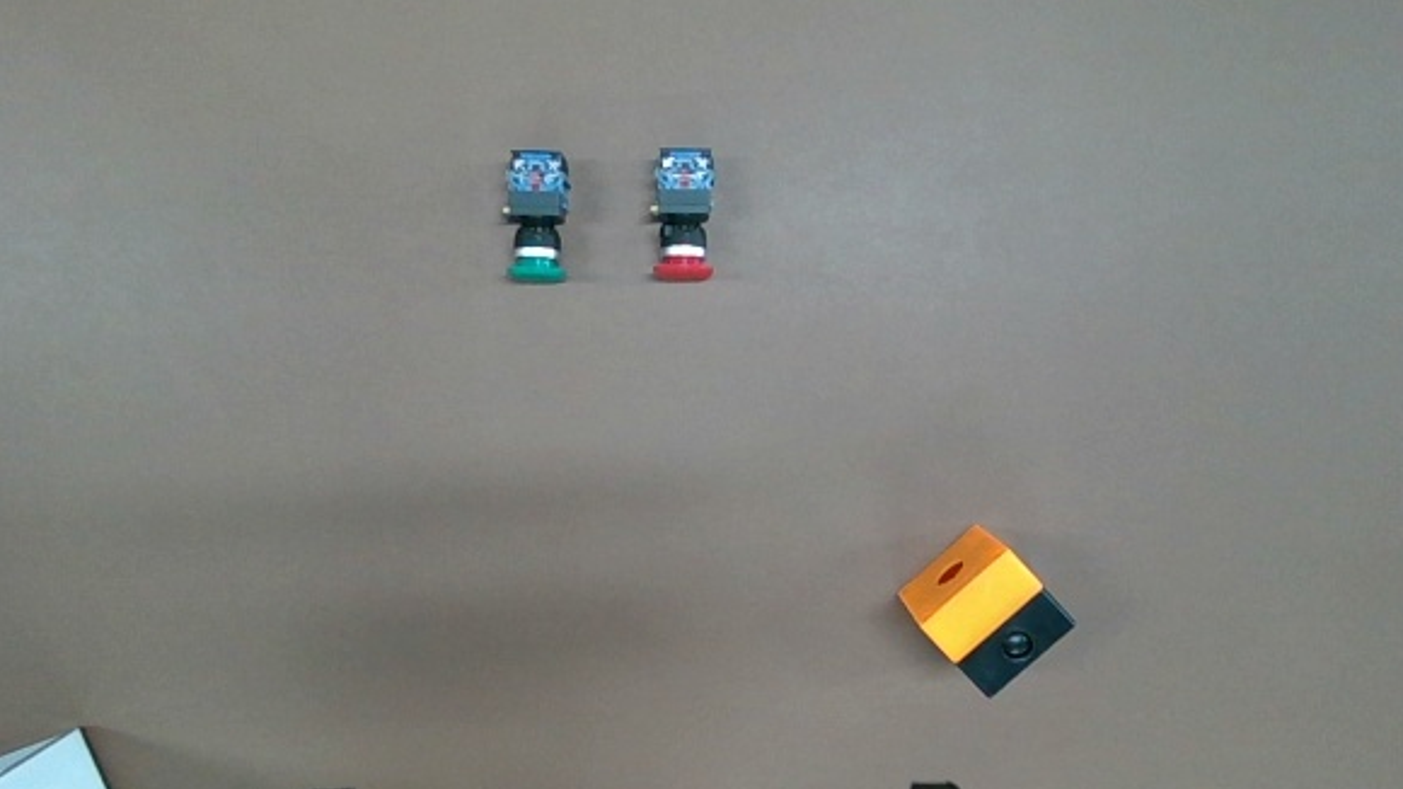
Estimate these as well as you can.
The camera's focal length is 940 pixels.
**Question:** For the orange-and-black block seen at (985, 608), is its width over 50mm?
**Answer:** yes

